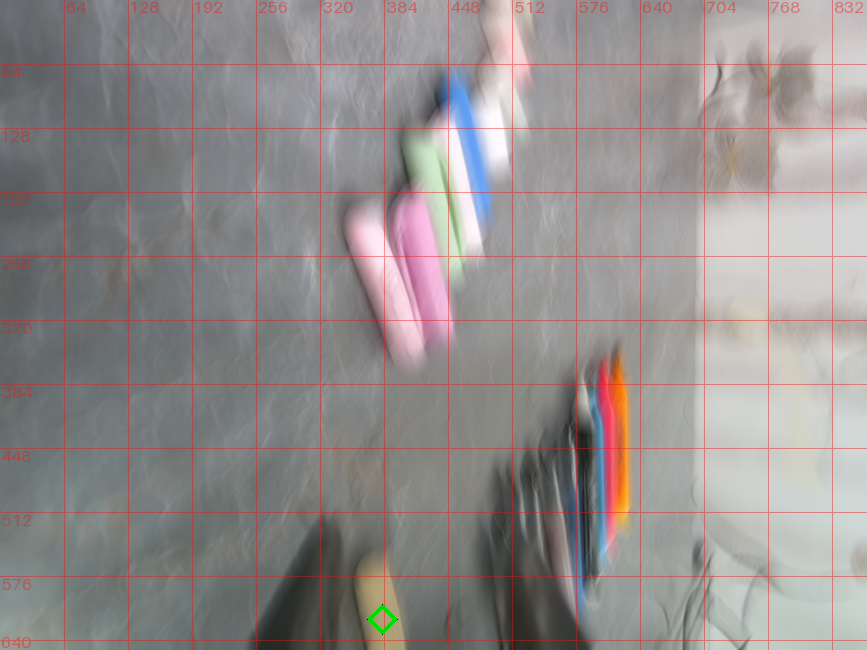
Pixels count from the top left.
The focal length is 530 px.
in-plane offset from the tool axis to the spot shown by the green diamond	left by 1.4 cm, down by 10.4 cm
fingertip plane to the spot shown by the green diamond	4.9 cm
